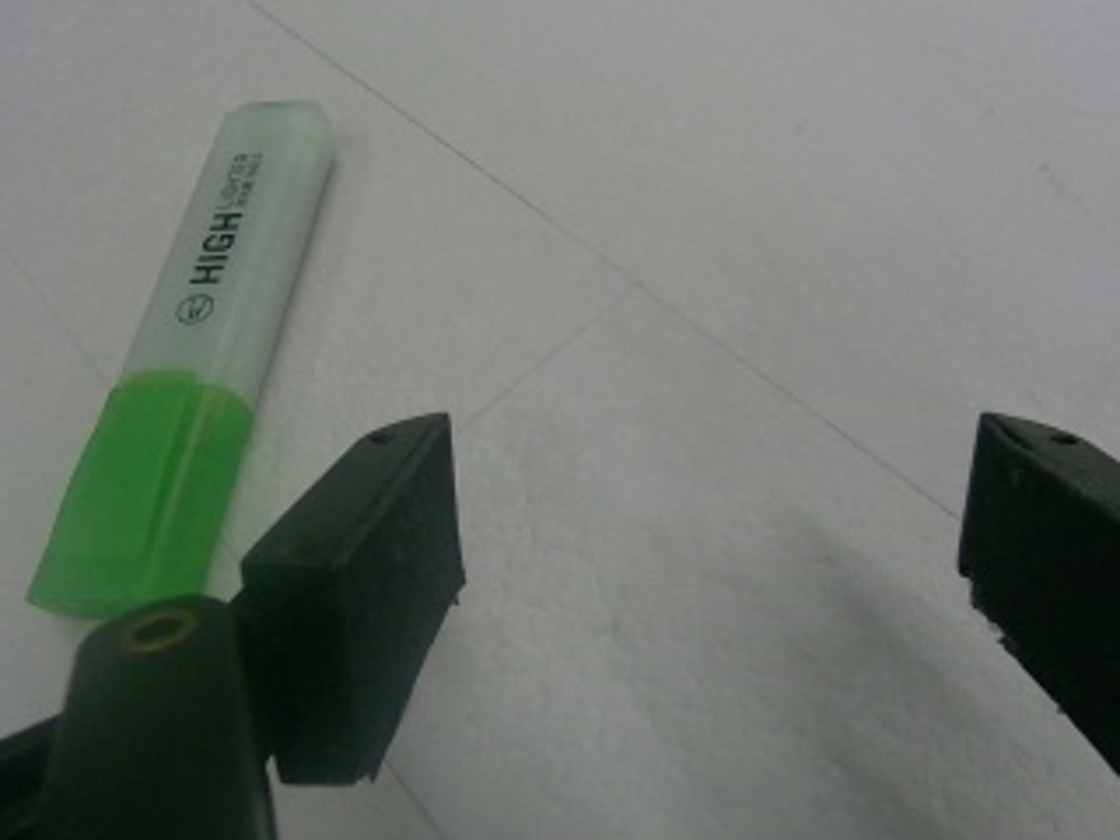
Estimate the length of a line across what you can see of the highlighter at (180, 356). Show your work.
Actual span ~ 2.4 cm
Endpoints: (136, 340), (261, 386)
Apparent span = sqrt((261 - 136)**2 + (386 - 340)**2) = 133 px
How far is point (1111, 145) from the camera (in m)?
0.177
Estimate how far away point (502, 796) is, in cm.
11.4
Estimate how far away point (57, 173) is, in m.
0.189
